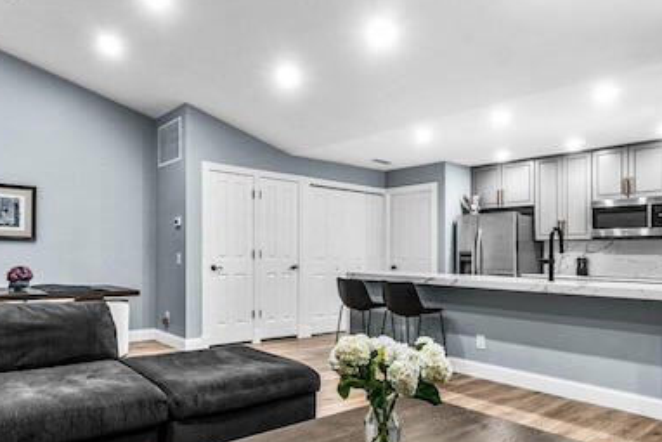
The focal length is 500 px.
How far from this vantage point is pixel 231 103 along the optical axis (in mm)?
5337

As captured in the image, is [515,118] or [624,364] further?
[515,118]

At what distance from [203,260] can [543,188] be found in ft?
13.8

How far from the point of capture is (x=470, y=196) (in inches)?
282

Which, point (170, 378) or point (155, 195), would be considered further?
point (155, 195)

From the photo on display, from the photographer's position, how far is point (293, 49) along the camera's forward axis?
4150 mm

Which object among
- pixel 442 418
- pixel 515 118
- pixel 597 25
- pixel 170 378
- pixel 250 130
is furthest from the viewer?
pixel 250 130

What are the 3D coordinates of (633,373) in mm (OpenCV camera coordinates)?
(1993, 1016, 3379)

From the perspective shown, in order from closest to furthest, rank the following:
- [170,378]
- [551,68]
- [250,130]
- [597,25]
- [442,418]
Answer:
[442,418]
[170,378]
[597,25]
[551,68]
[250,130]

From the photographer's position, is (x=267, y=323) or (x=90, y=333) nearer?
(x=90, y=333)

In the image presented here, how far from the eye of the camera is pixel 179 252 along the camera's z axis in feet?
18.3

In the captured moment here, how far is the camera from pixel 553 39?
3473mm

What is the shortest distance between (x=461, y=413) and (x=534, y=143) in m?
4.34

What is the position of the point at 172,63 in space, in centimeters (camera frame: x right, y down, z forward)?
(-148, -146, 472)

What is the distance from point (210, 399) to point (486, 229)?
4.97 meters

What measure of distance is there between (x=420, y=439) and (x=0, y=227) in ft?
16.3

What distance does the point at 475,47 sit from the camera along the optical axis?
372cm

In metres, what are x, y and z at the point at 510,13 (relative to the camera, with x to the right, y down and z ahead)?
(1.10, -1.28, 3.27)

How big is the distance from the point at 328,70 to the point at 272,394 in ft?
9.32

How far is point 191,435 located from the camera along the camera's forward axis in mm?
2362

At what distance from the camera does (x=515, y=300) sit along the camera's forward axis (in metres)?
4.02

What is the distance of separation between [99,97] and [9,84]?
911mm

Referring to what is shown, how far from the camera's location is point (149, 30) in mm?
4220
